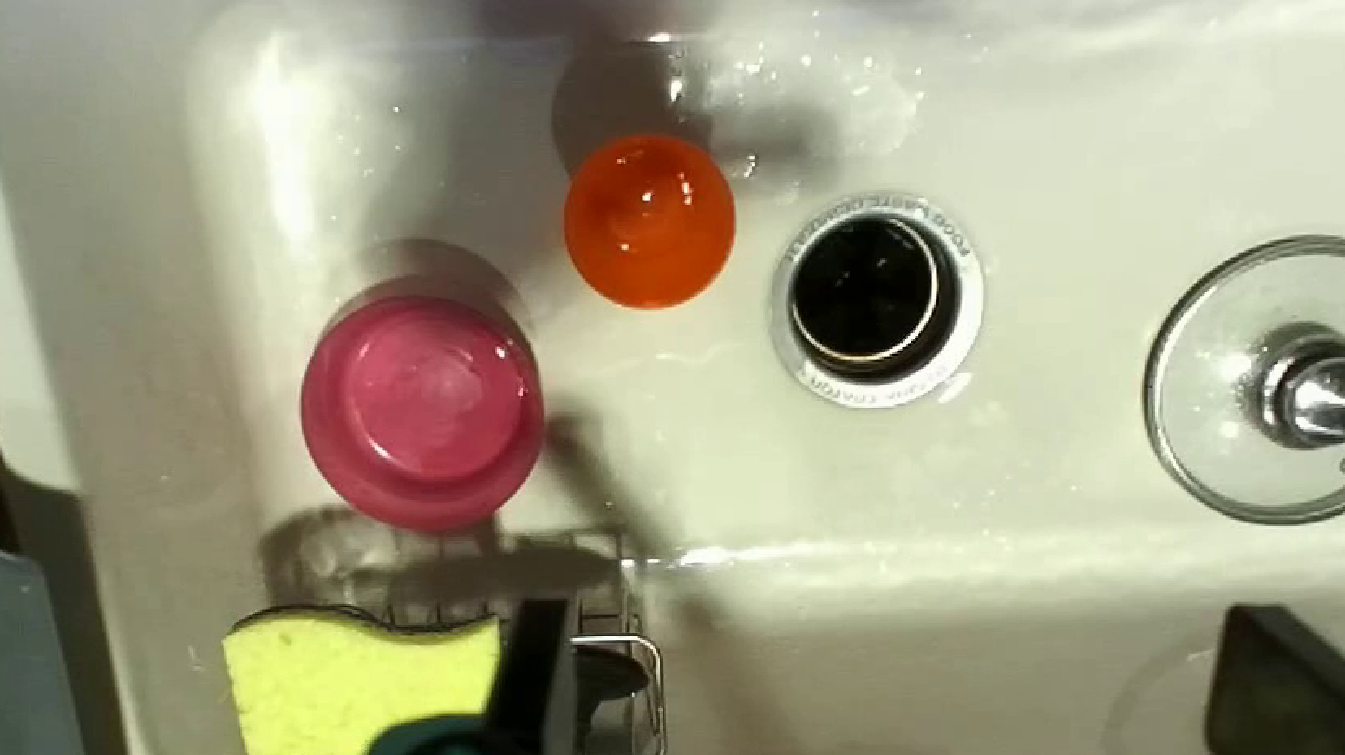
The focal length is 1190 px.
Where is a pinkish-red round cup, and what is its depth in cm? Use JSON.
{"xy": [419, 385], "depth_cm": 63.1}
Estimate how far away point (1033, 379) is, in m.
0.641
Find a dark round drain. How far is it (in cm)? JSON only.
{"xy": [874, 288], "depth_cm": 62.8}
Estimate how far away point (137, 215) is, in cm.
51.6
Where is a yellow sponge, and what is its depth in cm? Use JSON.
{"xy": [333, 677], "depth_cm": 50.2}
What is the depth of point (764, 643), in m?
0.661
